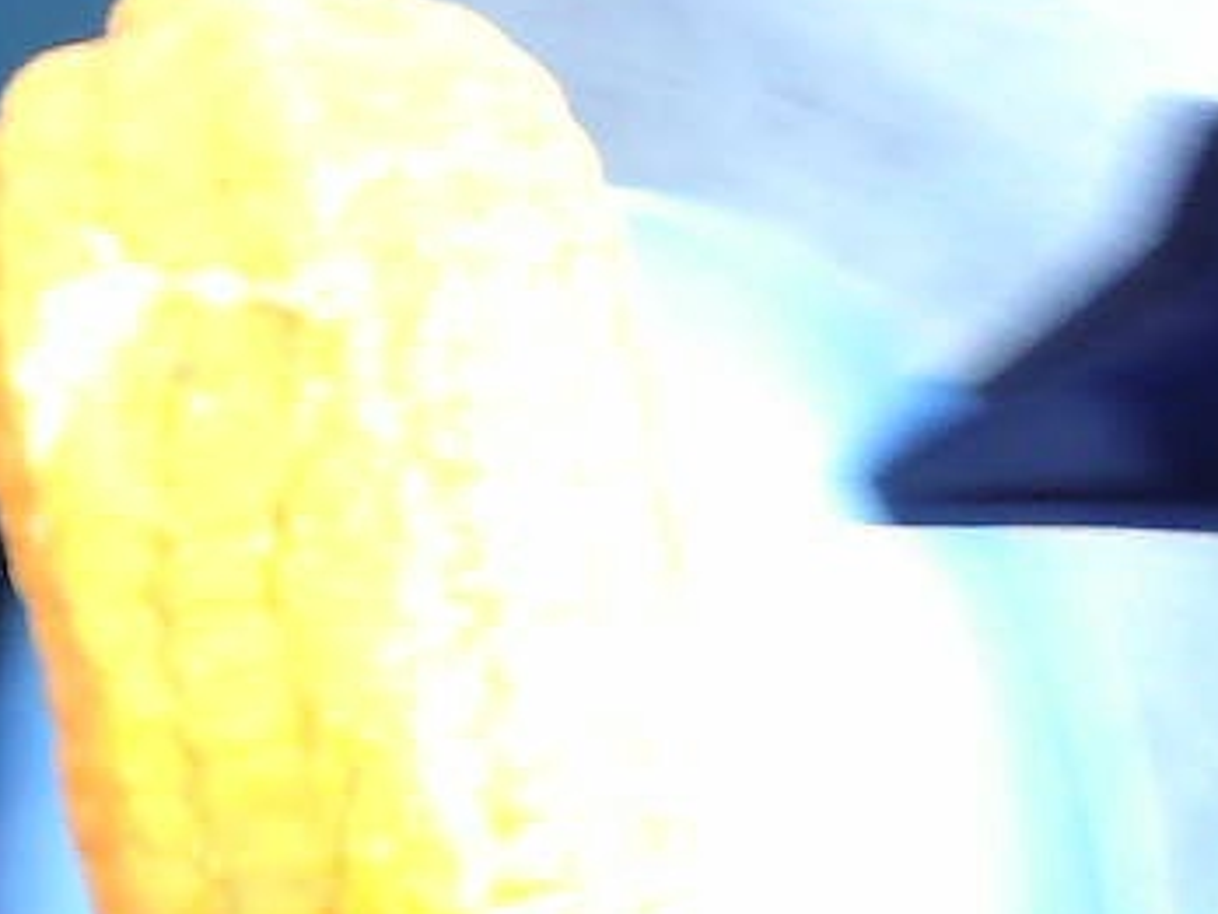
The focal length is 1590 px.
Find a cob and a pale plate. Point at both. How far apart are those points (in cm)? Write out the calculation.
Cob: pixel (344, 719), depth ≈ 8.5 cm
Pale plate: pixel (911, 824), depth ≈ 31.9 cm
Offset across the image ≈ 10.3 cm
Depth offset = 31.9 - 8.5 = 23.4 cm
Distance = √(offset across the image² + depth offset²) = √(10.3² + 23.4²) = 25.6 cm
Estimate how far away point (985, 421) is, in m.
0.272
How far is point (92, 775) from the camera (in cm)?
9.1
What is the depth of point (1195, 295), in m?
0.256
